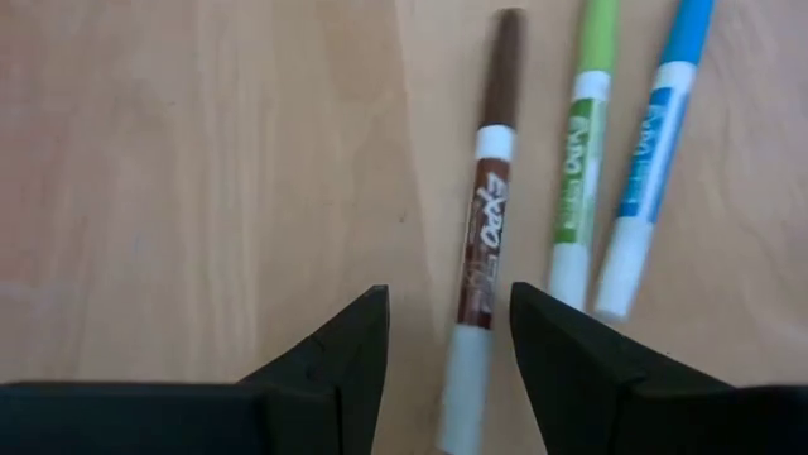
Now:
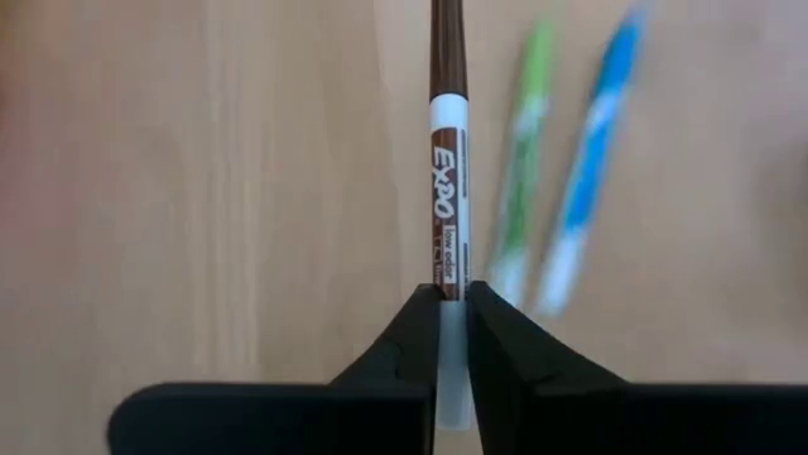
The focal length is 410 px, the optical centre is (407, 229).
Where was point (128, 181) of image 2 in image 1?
[99, 177]
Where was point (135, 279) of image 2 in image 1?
[110, 289]
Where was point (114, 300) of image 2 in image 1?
[87, 313]
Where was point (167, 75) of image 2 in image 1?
[141, 55]
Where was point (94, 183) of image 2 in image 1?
[61, 181]
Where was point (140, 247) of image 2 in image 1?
[115, 252]
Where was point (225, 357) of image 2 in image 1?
[212, 375]
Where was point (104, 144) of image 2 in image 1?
[72, 137]
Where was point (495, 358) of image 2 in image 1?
on the gripper
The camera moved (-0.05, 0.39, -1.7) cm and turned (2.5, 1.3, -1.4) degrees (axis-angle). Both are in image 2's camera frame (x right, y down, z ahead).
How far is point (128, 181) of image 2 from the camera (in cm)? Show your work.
Same point in image 1: (99, 177)
Lens distortion: small
Without the rotation = (99, 177) rotated by (-2.5, -1.3, 1.4) degrees = (87, 187)
Parallax in x = 87 - 128 = -41 px
Pixels from centre = 87 - 407 = -320 px
Depth = (focal length · move right - pixels from centre · move ahead) / parallax = (410 · (-0.05) - (-320) · (-1.7)) / (-41) = (-20.5 - 544) / (-41) = -564.5 / (-41) = 13.8 cm
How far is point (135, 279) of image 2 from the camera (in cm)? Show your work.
Same point in image 1: (110, 289)
Lens distortion: small
Without the rotation = (110, 289) rotated by (-2.5, -1.3, 1.4) degrees = (92, 301)
Parallax in x = 92 - 135 = -43 px
Pixels from centre = 92 - 407 = -315 px
Depth = (focal length · move right - pixels from centre · move ahead) / parallax = (410 · (-0.05) - (-315) · (-1.7)) / (-43) = (-20.5 - 535.5) / (-43) = -556 / (-43) = 12.9 cm
